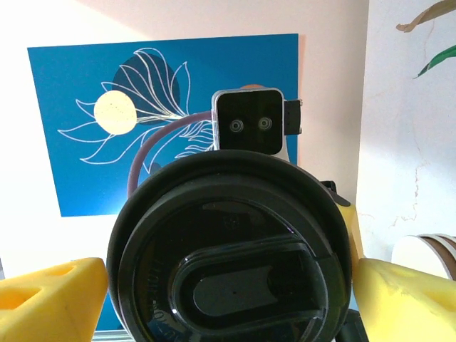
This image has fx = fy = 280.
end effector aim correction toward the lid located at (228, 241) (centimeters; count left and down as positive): [0.1, -1.6]
